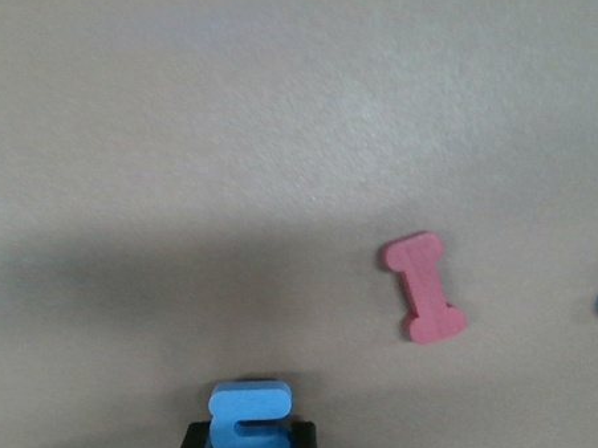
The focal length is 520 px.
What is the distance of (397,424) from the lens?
15.6 centimetres

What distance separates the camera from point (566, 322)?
157 mm

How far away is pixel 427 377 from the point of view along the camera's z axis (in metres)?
0.156

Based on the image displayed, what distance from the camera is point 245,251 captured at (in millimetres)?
152

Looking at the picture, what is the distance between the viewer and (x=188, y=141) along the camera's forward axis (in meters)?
0.150

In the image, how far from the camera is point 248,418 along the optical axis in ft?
0.469

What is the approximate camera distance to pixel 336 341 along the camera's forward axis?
0.154 metres

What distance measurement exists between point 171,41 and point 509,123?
10.0cm

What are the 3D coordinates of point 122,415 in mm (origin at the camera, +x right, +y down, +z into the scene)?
(-54, 59, 152)

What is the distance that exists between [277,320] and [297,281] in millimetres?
13

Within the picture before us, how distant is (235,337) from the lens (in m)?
0.153

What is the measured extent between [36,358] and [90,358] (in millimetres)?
16

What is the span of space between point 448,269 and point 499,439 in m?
0.057

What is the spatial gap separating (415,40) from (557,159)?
0.055 meters

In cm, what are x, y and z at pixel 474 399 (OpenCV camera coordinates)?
(5.4, 5.5, 15.7)

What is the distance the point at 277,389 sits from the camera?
0.144m

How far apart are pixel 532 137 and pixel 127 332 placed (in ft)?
0.437

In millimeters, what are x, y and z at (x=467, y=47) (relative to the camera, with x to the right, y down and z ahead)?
(48, -51, 152)
